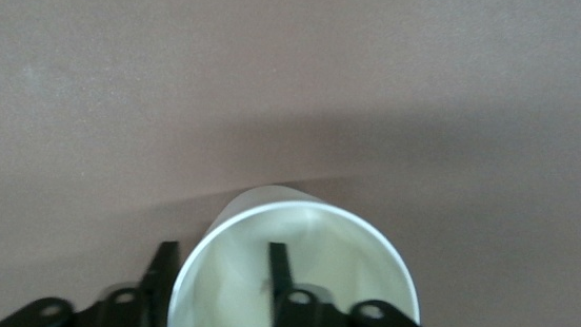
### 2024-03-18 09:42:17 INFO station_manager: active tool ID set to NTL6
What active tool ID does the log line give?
The active tool ID is NTL6.

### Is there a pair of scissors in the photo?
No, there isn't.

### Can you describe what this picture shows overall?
A pale, round, open container is seen from above against a plain greyish-brown surface. Black gripper fingers reach in from the bottom edge, one inside the container and one outside it on the left. A soft shadow falls across the surface.

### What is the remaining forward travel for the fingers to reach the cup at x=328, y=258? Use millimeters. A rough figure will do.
approximately 18 mm

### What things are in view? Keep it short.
A pale cup, black gripper fingers, a plain surface

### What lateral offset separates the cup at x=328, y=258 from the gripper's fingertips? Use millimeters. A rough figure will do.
right by 47 mm

